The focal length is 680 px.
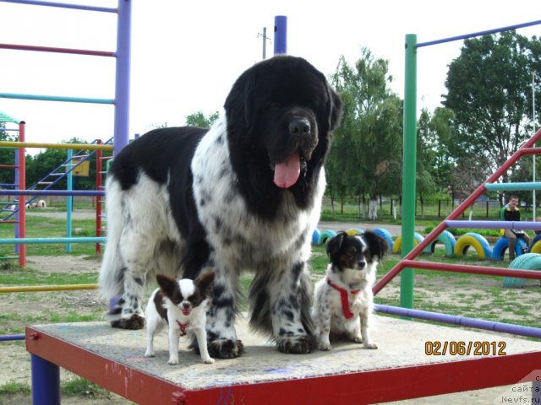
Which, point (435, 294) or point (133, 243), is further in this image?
point (435, 294)

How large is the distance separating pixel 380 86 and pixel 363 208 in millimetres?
6710

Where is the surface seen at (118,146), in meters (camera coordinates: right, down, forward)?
(-1.05, -0.39, 4.73)

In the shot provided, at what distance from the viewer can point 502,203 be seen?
3120 centimetres

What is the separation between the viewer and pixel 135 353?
3000mm

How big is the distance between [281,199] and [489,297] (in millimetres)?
7422

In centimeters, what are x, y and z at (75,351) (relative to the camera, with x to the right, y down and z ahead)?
(-92, 71, 324)

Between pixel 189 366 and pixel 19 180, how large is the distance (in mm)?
10527

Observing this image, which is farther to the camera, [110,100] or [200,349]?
[110,100]

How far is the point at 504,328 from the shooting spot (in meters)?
3.80

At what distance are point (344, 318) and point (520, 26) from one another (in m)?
2.39

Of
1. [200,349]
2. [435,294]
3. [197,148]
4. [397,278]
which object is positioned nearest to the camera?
[200,349]

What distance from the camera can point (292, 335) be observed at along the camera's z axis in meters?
3.12

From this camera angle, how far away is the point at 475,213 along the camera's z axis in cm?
4041

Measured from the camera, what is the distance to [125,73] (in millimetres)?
4820

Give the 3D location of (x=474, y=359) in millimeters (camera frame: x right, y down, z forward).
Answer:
(887, 685, 2965)

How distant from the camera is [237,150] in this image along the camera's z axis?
3002mm

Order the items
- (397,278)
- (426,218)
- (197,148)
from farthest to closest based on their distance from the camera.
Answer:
(426,218) → (397,278) → (197,148)

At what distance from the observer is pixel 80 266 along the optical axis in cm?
1273

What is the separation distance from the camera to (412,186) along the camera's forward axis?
16.3ft

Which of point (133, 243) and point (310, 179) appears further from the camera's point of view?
point (133, 243)

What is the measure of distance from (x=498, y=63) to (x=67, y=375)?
37644mm

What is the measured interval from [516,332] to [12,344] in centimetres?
445
